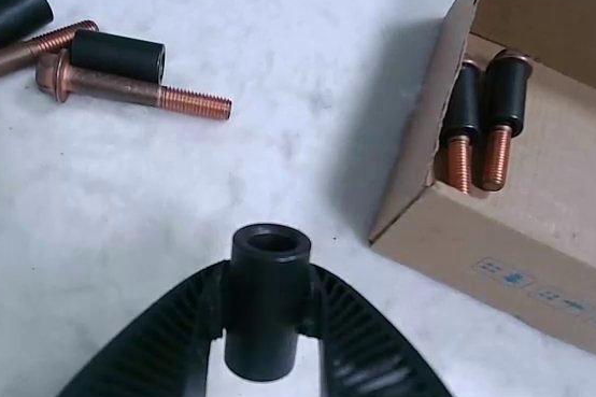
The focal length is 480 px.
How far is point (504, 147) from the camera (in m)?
0.204
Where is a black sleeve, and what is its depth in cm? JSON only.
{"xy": [267, 300], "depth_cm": 11.8}
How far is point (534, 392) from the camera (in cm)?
17.5
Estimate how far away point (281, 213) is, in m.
0.191
